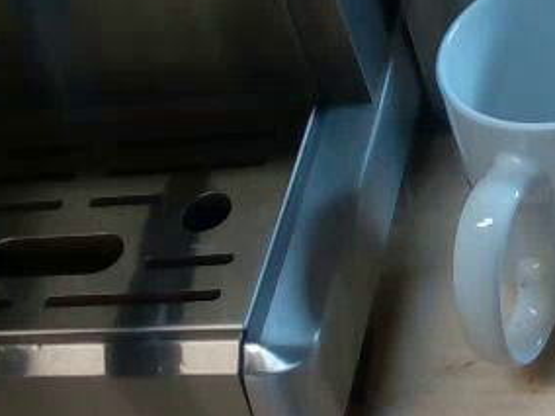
(1) closer to camera: the surface at (155, 208) or the surface at (524, 327)?
Solution: surface at (524, 327)
(2) Is it more than 30 centimeters from the camera to the surface at (71, 215)? Return a boolean.
Solution: True
(3) Tell me how far it is between the surface at (342, 309) and the surface at (120, 264). [cm]
Solution: 8.2
(4) Estimate the real-world distance between the surface at (524, 327) and the surface at (71, 215). [cm]
Solution: 17.6
(5) Depth of the surface at (120, 264) from the viewer (cm)?
Solution: 42.8
(6) Find the distance between the surface at (325, 186) and the camera. [cm]
Solution: 42.7
(7) distance from the surface at (155, 208) to the surface at (325, 186) (cm)?
Solution: 6.3
